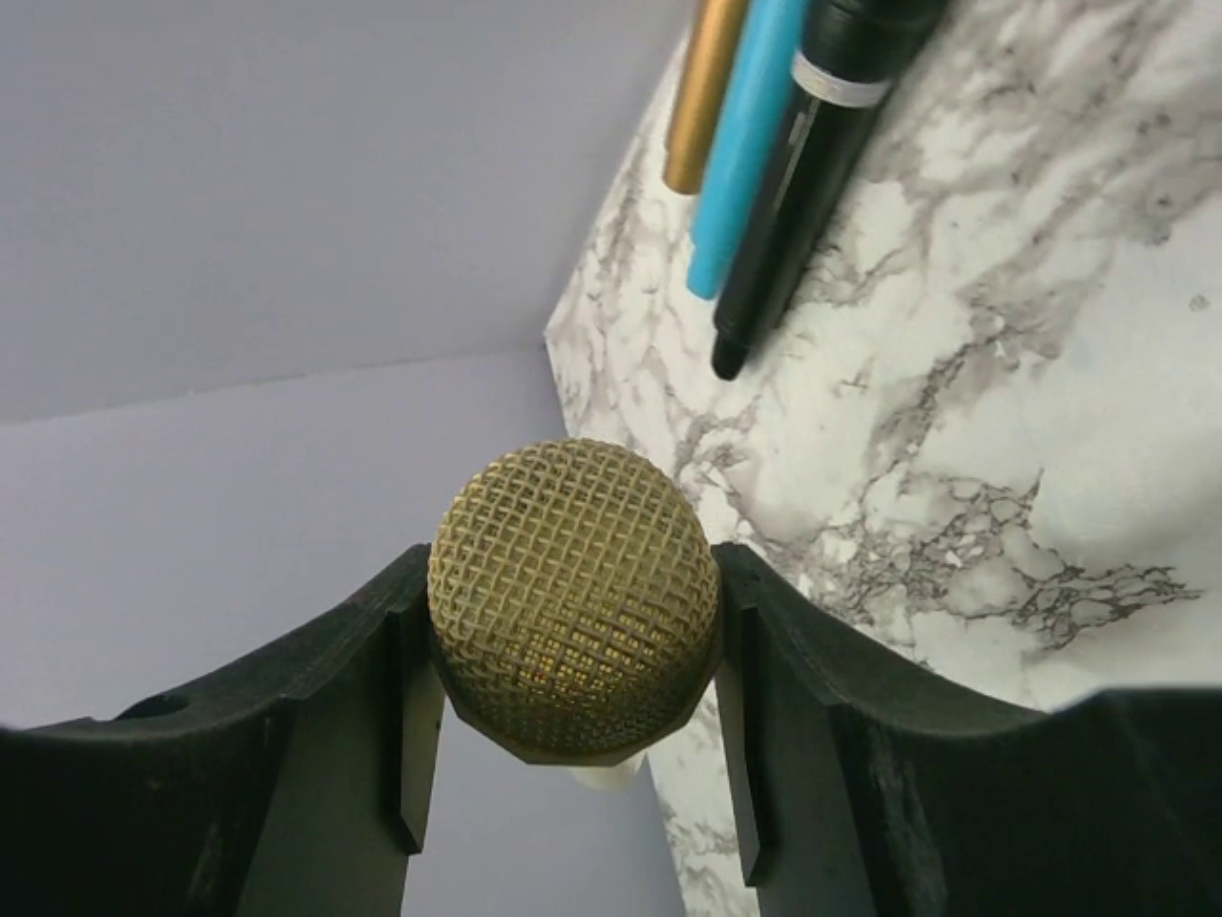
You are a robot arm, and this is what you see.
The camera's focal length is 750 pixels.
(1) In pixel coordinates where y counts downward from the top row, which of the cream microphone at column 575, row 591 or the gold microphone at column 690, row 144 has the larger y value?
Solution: The cream microphone
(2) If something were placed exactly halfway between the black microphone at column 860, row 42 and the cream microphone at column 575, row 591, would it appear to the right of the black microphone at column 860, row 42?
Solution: No
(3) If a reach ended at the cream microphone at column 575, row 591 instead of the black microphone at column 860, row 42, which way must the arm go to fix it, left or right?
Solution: Right
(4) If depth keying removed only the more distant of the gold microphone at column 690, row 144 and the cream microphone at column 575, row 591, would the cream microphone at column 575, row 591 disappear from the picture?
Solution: No
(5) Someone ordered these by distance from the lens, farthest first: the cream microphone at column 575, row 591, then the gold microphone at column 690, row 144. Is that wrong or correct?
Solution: Wrong
